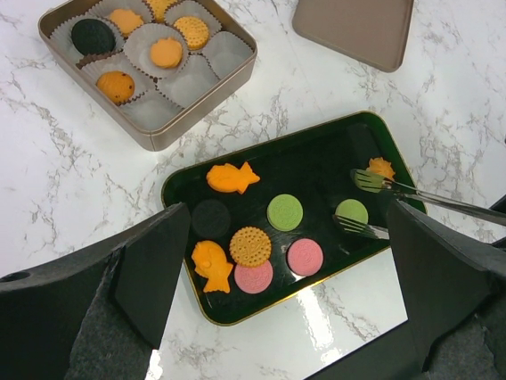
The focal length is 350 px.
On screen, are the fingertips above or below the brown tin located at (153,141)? below
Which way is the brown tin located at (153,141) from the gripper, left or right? left
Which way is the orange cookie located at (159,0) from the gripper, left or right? left
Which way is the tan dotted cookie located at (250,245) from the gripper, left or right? left
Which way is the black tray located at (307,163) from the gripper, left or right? right
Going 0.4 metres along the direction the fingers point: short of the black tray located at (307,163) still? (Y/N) N
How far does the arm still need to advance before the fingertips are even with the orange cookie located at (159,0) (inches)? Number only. 15
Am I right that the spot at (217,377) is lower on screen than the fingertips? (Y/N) Y
